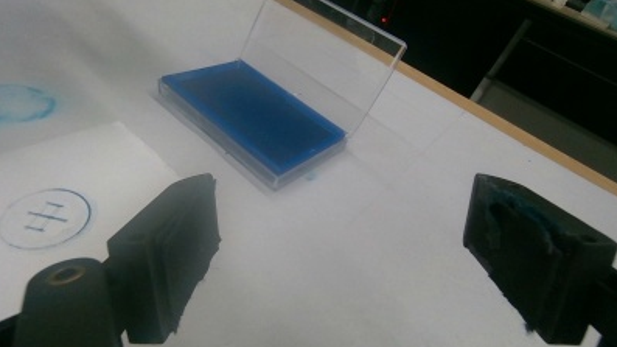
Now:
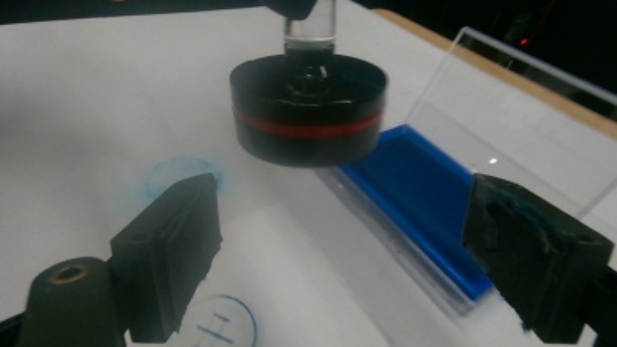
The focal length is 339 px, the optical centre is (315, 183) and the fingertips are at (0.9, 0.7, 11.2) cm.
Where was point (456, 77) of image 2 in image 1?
[278, 19]
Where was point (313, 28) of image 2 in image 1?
out of view
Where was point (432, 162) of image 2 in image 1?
[261, 88]
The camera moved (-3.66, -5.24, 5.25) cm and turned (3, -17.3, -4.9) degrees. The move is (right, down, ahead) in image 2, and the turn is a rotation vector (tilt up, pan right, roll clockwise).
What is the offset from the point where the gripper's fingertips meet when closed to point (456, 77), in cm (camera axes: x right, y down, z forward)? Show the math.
In image 1: (278, 19)
Lens distortion: small
Without the rotation = (278, 19) rotated by (-3, 17.3, 4.9) degrees = (394, 39)
Shift in x = 394 - 456 = -62 px
Pixels from centre = 394 - 315 = 79 px
Depth = (focal length * move right - pixels from centre * move ahead) / shift = (339 * (-3.66) - 79 * 5.25) / (-62) = (-1240.74 - 414.75) / (-62) = -1655.49 / (-62) = 26.7 cm
Right of the camera = (x - centre x) * depth / focal length = (456 - 315) * 26.7 / 339 = 11.1 cm
Down from the camera = (y - centre y) * depth / focal length = (77 - 183) * 26.7 / 339 = -8.3 cm
Offset = (right, down, depth) - fingertips = (11.1, -8.3, 26.7) - (0.9, 0.7, 11.2) = (10.2, -9.0, 15.5) cm
Between the fingers? no
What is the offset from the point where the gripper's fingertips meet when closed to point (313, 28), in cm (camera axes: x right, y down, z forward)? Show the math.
In image 1: out of view, so can't triangulate
Estimated depth ≈ 10.5 cm
Right of the camera = (x - centre x) * depth / focal length = (313 - 315) * 10.5 / 339 = -0.1 cm
Down from the camera = (y - centre y) * depth / focal length = (28 - 183) * 10.5 / 339 = -4.8 cm
Offset = (right, down, depth) - fingertips = (-0.1, -4.8, 10.5) - (0.9, 0.7, 11.2) = (-1.0, -5.5, -0.7) cm
Between the fingers? no
